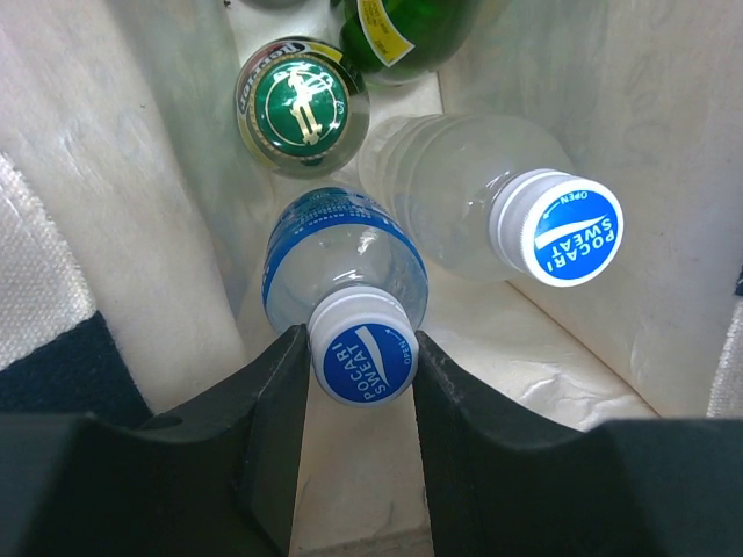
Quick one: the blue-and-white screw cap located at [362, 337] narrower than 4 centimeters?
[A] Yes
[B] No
[A] Yes
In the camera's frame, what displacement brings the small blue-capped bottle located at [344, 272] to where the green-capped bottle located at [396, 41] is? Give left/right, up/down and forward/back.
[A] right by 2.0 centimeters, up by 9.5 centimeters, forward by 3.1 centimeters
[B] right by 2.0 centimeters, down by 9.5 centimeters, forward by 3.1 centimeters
[A] right by 2.0 centimeters, up by 9.5 centimeters, forward by 3.1 centimeters
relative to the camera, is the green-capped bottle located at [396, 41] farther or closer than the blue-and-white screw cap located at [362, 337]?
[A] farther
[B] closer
[A] farther
